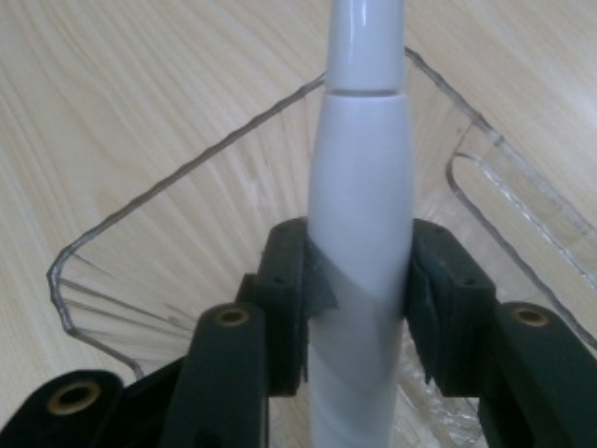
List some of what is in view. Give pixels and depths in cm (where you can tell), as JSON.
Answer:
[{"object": "white electric toothbrush", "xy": [359, 168], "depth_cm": 7.9}, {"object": "clear plastic container", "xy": [155, 200]}]

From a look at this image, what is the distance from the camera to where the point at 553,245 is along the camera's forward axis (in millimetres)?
188

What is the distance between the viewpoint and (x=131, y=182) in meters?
0.21

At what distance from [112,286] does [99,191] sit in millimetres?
52

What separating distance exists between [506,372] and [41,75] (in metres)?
0.28

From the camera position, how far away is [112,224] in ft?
0.68

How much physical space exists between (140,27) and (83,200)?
0.12 meters

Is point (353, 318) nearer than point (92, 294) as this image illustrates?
Yes

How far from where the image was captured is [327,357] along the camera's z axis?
0.10 meters

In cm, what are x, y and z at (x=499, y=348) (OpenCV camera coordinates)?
(3.3, 2.0, 6.4)

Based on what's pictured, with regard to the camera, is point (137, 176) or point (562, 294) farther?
point (137, 176)

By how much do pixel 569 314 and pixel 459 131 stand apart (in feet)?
0.34

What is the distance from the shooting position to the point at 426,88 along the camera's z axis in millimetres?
225

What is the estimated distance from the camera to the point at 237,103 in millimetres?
229

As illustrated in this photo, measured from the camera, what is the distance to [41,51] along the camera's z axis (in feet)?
0.82

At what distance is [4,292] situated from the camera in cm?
19.7

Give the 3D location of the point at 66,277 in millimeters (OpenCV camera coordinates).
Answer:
(-111, 25, 198)

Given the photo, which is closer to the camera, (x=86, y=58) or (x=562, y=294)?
(x=562, y=294)
